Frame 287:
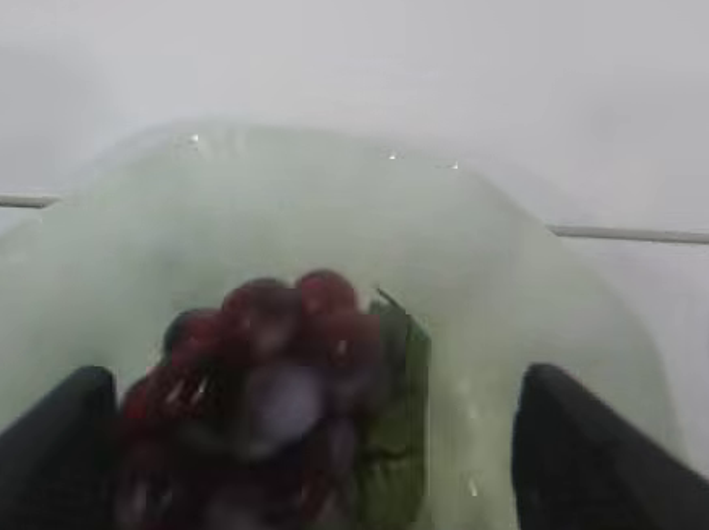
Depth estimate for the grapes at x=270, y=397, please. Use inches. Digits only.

7.1

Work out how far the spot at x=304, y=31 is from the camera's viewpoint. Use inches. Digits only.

13.1

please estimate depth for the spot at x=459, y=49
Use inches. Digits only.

13.3

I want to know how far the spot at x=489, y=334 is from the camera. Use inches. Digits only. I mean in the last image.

10.5

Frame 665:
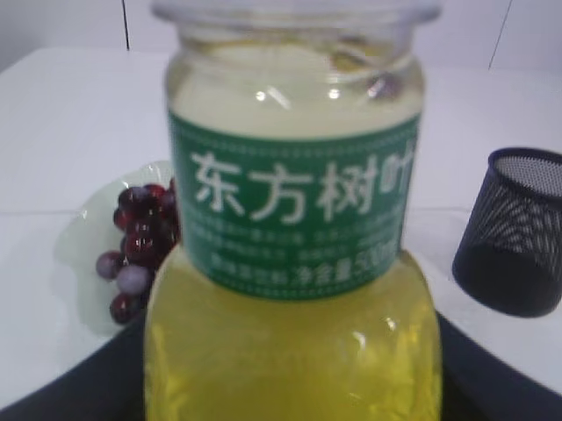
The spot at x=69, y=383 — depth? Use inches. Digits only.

2.8

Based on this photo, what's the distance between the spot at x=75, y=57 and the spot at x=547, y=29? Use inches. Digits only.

39.2

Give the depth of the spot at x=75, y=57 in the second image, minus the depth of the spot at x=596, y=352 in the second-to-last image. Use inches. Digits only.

22.0

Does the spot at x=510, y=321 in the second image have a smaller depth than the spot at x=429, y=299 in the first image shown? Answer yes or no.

No

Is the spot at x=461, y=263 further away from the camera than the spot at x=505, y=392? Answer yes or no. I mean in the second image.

Yes

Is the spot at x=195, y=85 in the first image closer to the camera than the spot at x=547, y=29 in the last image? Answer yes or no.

Yes

